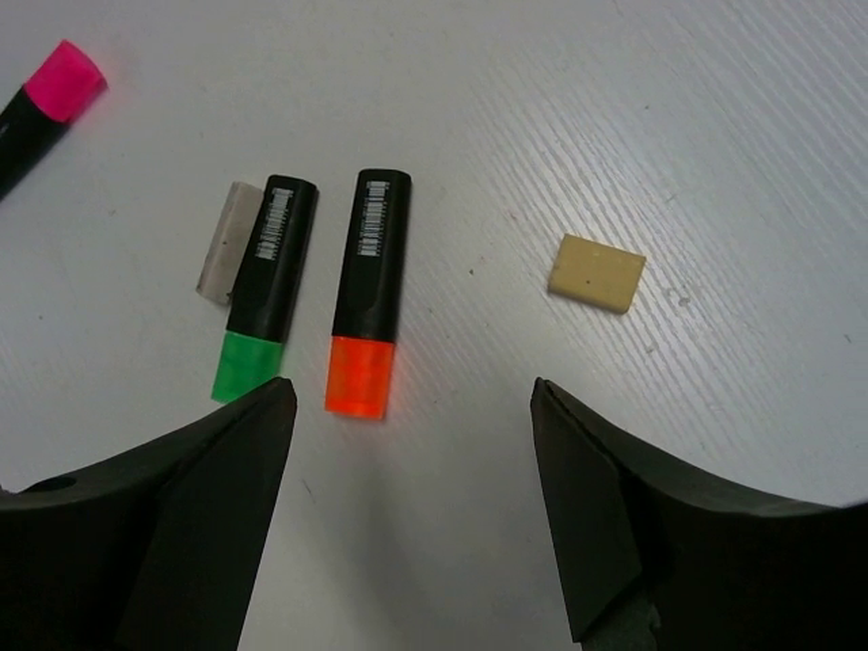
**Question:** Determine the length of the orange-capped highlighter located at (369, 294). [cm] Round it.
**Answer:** 10 centimeters.

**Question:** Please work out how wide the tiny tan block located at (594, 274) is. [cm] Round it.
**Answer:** 2 centimeters.

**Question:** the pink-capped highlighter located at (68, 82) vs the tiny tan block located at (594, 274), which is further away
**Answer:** The pink-capped highlighter.

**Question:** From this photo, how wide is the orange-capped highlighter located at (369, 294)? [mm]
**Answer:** 26 millimeters.

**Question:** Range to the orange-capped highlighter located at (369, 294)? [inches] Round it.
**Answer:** 9 inches.

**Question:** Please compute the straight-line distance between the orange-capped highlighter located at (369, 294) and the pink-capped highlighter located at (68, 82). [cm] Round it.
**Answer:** 20 centimeters.

